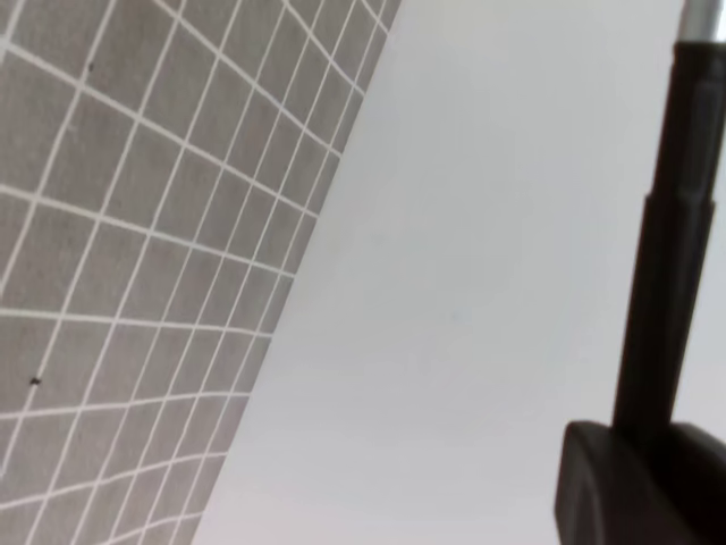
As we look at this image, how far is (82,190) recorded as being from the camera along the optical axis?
11.73 inches

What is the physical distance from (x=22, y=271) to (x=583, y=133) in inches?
13.61

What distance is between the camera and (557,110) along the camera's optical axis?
459mm

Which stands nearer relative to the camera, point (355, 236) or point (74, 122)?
point (74, 122)

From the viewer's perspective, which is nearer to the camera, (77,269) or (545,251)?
(77,269)

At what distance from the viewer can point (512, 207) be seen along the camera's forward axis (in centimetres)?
46.6

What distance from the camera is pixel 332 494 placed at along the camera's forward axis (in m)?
0.501

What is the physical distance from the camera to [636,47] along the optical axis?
1.455 ft

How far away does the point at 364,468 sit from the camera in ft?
1.618

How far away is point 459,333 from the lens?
474 millimetres

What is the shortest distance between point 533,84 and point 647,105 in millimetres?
72

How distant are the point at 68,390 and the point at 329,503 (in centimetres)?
22.6

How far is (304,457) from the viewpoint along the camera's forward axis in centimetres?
50.9

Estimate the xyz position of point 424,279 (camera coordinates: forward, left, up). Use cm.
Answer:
(48.4, -5.1, 1.0)

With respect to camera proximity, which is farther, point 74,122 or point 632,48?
point 632,48

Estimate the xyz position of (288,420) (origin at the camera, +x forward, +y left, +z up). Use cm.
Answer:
(51.4, 4.7, -9.5)

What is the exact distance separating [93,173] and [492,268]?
0.885 ft

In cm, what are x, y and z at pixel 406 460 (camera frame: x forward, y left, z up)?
(48.3, -3.8, -11.6)

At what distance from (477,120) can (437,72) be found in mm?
46

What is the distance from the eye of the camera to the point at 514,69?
0.468 m

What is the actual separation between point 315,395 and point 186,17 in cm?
28.3
